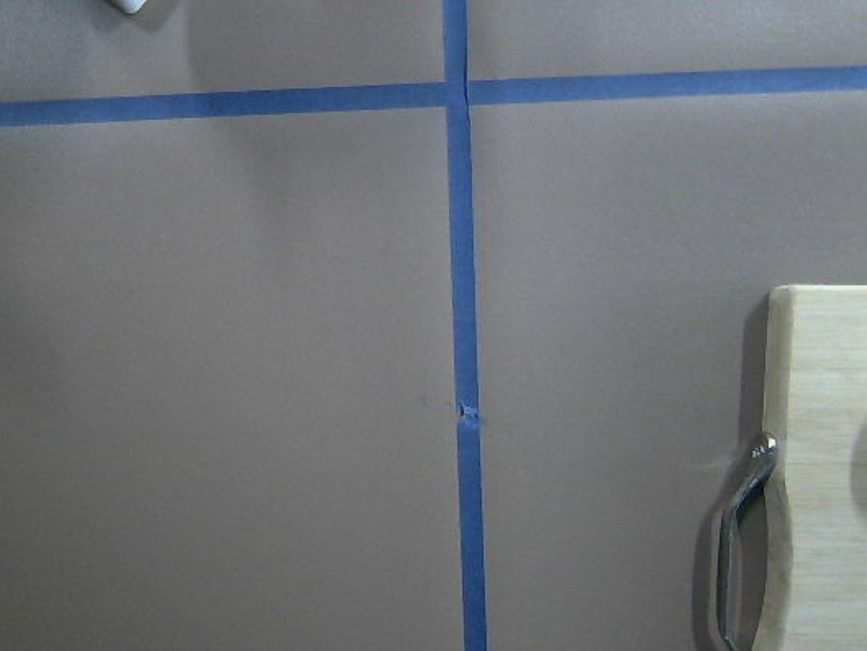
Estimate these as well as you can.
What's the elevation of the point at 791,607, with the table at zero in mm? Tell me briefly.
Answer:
Its height is 16mm.
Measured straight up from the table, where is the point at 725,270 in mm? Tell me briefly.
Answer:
Its height is 0mm.
